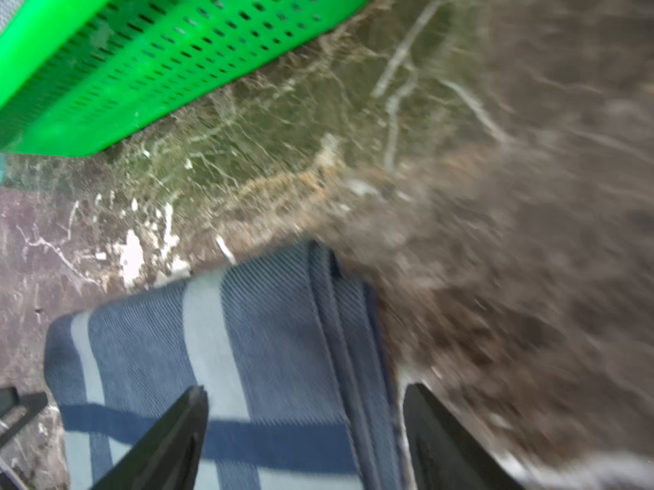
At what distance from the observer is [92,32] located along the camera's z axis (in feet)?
0.327

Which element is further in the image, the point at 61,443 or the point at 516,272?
the point at 61,443

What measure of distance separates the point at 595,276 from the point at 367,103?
0.109 metres

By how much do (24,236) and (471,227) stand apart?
494 millimetres

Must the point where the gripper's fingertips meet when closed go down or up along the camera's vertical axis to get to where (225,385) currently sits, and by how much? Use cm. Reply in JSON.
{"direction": "down", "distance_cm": 1.9}

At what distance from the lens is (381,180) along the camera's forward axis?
0.133 meters

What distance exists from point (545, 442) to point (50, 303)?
43.0cm

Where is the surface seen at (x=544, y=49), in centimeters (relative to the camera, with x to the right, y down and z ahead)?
(7.9, -6.7, 10.9)

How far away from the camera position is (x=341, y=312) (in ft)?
0.398

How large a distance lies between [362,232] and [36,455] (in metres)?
0.461

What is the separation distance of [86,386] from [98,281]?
0.086 metres

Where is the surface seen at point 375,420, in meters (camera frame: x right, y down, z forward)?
(0.021, 0.072, 0.122)

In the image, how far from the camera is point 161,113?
182 millimetres

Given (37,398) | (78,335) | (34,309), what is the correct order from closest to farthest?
(78,335) → (37,398) → (34,309)

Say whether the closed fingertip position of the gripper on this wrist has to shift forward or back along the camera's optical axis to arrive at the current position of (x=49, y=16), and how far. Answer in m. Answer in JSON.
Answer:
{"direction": "back", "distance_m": 0.019}

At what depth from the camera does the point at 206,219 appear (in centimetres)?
18.1

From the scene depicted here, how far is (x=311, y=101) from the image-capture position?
14.9cm

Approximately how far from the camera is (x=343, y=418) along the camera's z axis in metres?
0.122

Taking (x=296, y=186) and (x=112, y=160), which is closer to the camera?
(x=296, y=186)

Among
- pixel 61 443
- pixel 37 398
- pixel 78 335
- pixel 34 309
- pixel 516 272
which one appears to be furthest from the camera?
pixel 34 309

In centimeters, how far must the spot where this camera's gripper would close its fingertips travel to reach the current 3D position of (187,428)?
3.9

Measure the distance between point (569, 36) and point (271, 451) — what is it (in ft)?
0.667

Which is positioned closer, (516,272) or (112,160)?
(516,272)

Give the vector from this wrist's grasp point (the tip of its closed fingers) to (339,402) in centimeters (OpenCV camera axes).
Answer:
(1.4, 1.4, 2.8)

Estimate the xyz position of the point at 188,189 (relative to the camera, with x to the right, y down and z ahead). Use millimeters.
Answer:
(-101, -37, 190)

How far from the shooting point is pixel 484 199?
116 millimetres

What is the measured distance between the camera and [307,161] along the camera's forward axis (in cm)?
15.0
